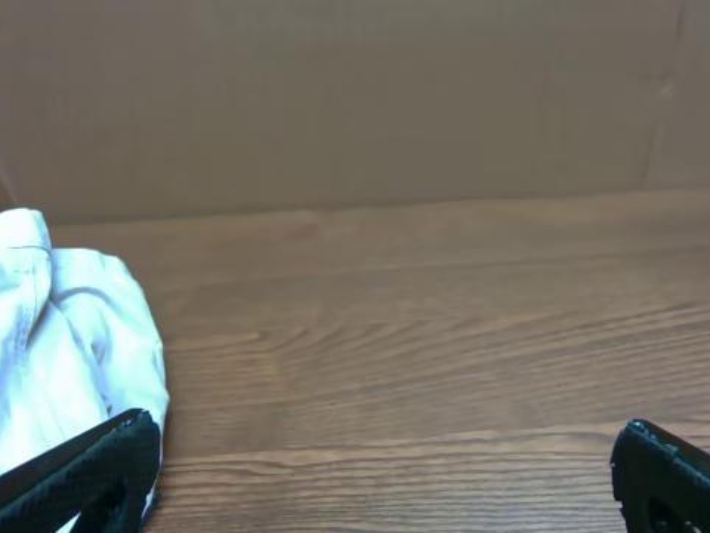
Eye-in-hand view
[request] Report fingertip-to-cloth at pixel column 39, row 345 range. Round it. Tell me briefly.
[reply] approx 11 in
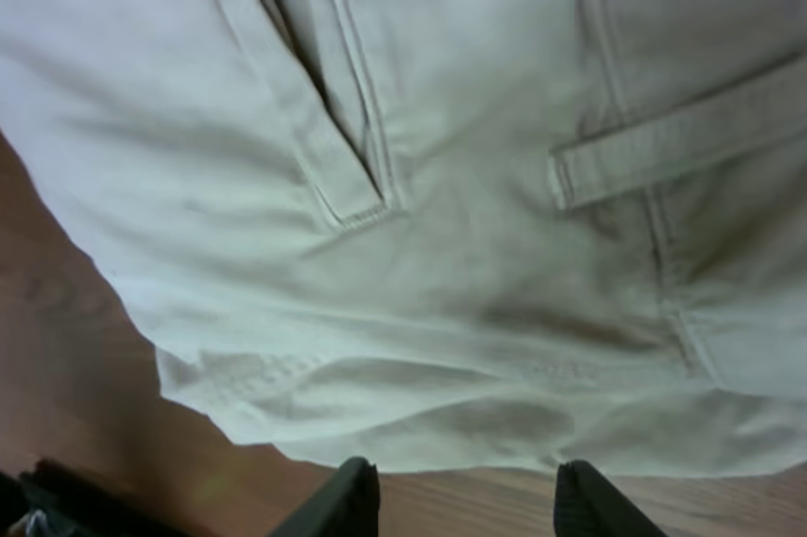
[request] Report fingertip-to-cloth at pixel column 514, row 236 range. Round it. Tell me briefly.
[reply] approx 4 in
